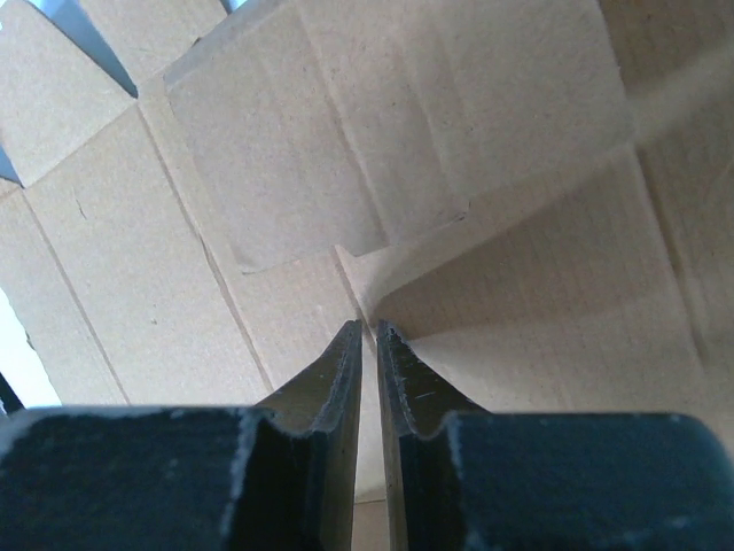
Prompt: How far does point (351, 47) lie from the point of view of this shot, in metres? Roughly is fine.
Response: ~0.13 m

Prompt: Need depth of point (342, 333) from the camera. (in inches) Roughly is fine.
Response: ~5 in

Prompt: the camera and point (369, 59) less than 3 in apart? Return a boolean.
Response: False

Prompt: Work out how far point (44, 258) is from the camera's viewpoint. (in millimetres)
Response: ~220 mm

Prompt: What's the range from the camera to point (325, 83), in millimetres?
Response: ~134 mm

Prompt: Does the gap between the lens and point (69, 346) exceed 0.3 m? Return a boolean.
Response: False

